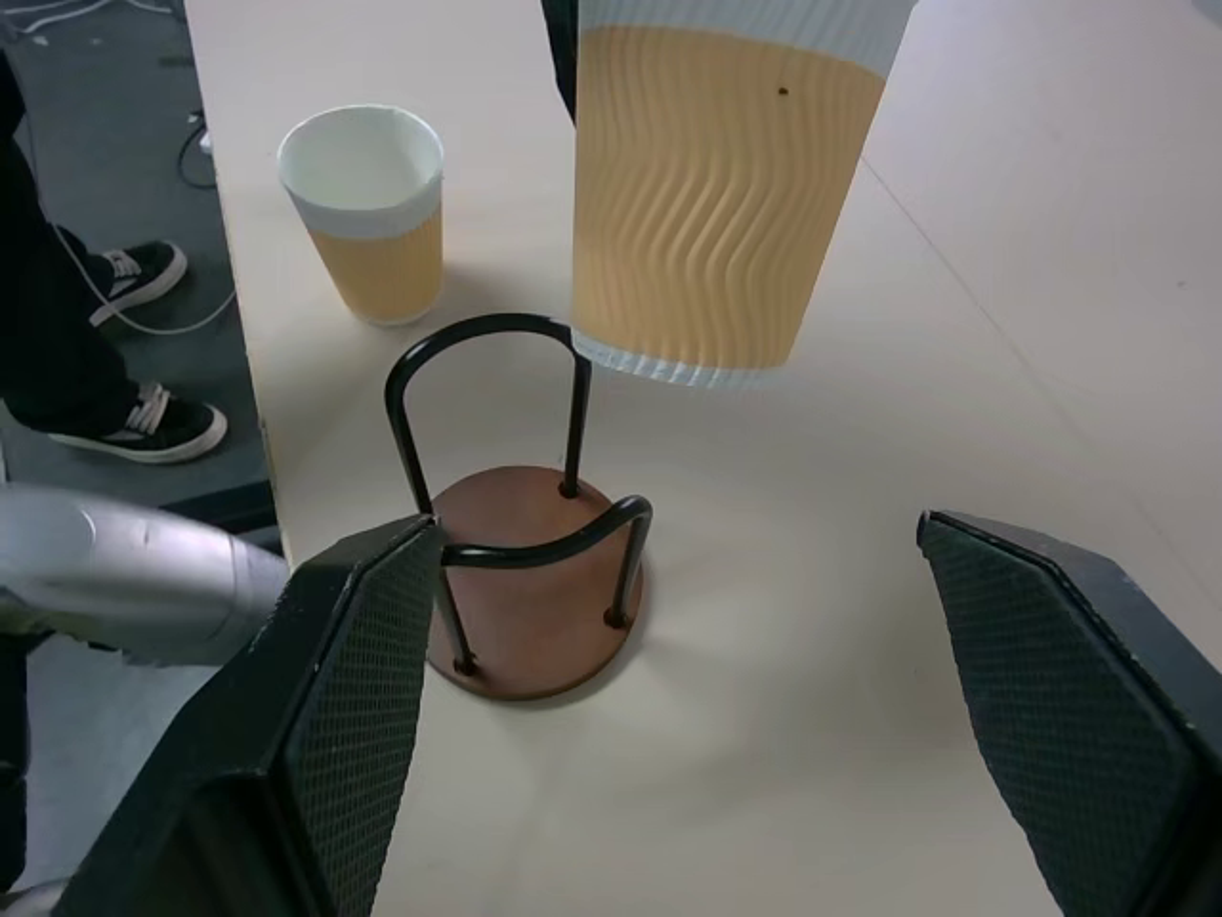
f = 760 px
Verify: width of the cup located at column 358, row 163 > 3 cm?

yep

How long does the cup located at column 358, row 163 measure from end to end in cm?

I'd say 9.8 cm.

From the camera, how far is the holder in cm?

About 32.1 cm from the camera.

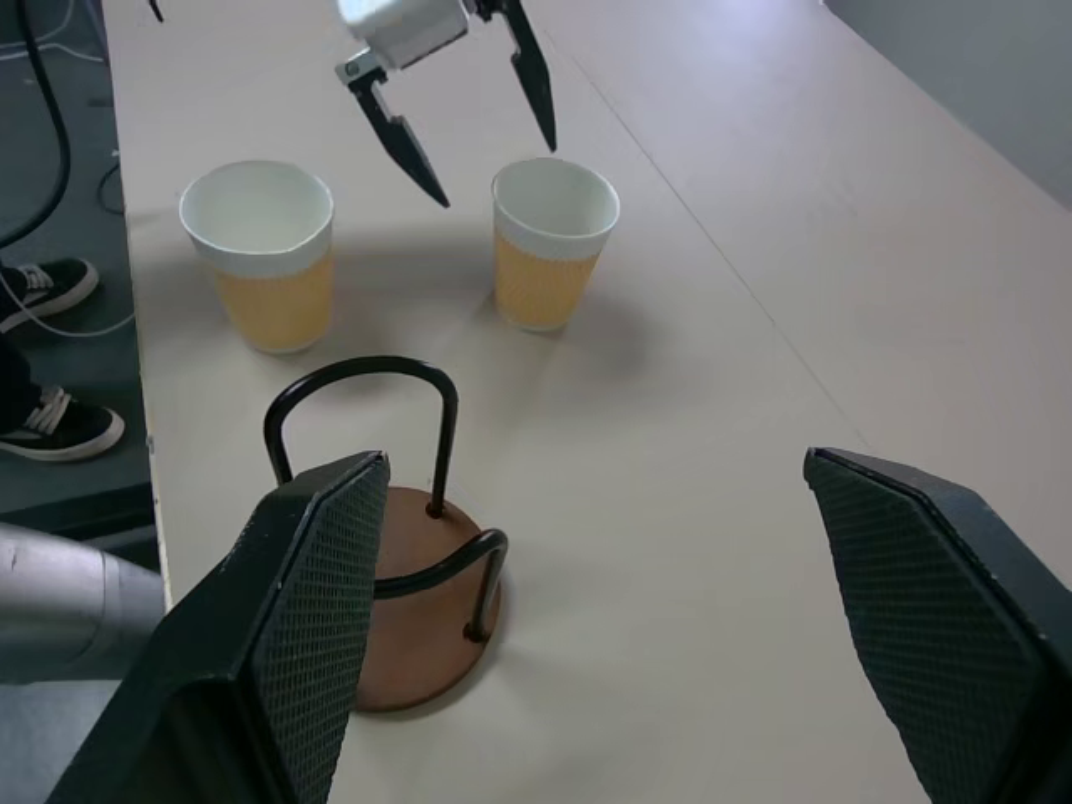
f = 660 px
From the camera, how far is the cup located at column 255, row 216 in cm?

About 35.8 cm from the camera.

